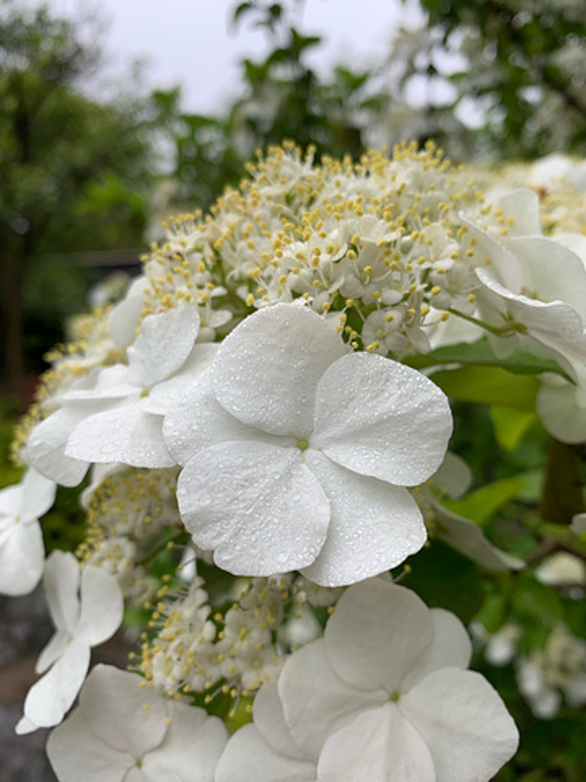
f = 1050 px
I'm curious how wide the white petal seen at (254, 507) is.
2.1 cm.
Would a 2 cm slot accommodate the large white floret seen at (305, 452) widthwise?
Nope.
What is the true 3D distance from the blurred white flower seen at (72, 636) to the green leaf seen at (485, 359)?
8.4 cm.
How far is the large white floret seen at (305, 452) to the white petal seen at (254, 507)?
1.2 cm.
